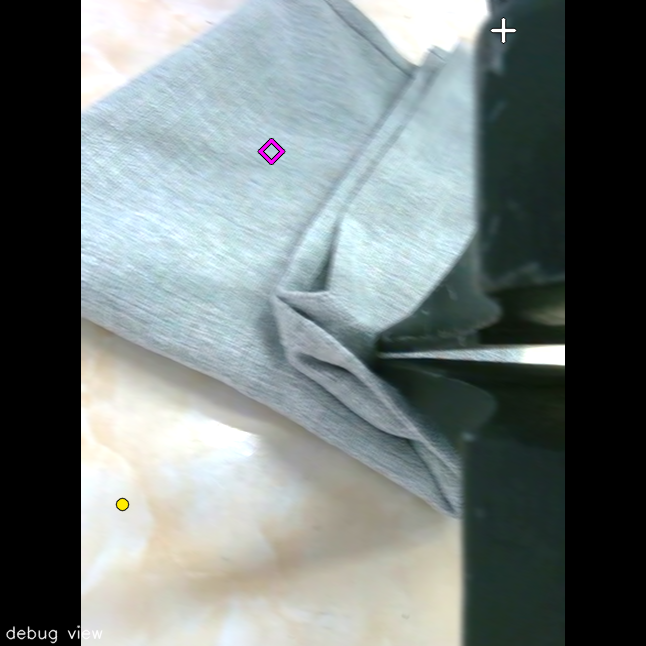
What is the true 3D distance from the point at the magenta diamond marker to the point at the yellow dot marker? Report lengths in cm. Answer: Close to 15.8 centimetres.
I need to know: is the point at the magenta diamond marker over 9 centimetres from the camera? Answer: yes
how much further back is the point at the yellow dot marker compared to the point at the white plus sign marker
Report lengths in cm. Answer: That's about 7.7 centimetres.
